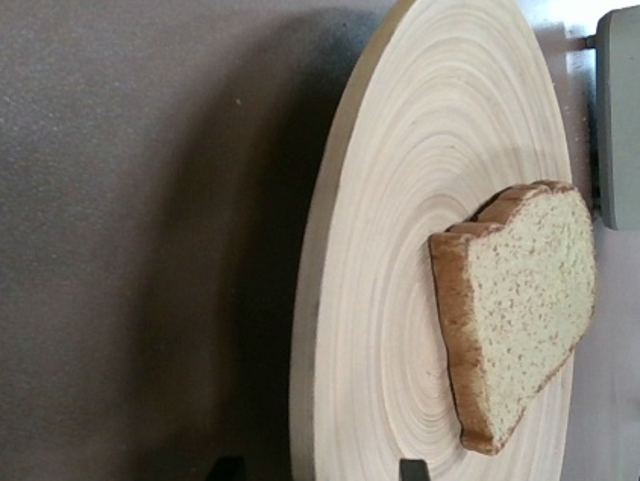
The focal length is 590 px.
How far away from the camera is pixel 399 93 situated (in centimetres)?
19.9

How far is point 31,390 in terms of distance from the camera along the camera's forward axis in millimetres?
127

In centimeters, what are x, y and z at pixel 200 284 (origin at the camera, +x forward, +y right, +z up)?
(16.8, -3.3, -1.3)

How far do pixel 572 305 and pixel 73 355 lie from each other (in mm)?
289

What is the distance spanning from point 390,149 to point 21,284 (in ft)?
0.405

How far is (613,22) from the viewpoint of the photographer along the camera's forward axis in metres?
0.624

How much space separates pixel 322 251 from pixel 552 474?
284mm

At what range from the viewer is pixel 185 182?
16.6 cm

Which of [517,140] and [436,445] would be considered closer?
[436,445]

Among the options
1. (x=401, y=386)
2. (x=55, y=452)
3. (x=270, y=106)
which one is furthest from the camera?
(x=401, y=386)

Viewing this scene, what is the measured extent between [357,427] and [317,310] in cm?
7.5

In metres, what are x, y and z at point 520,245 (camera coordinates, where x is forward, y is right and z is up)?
(0.292, 0.102, -0.002)

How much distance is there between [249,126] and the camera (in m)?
0.187

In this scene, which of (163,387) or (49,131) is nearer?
(49,131)

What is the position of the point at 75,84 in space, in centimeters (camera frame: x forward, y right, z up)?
(14.0, -5.5, 3.5)

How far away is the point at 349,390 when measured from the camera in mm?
185

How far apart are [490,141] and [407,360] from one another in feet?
0.382

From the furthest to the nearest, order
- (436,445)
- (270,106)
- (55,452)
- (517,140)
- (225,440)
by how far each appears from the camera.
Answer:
(517,140)
(436,445)
(270,106)
(225,440)
(55,452)

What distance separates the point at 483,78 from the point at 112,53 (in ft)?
0.548

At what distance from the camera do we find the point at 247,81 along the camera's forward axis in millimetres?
187

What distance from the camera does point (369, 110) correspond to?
165 mm

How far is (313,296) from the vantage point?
0.137 meters

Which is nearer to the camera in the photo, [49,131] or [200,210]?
[49,131]
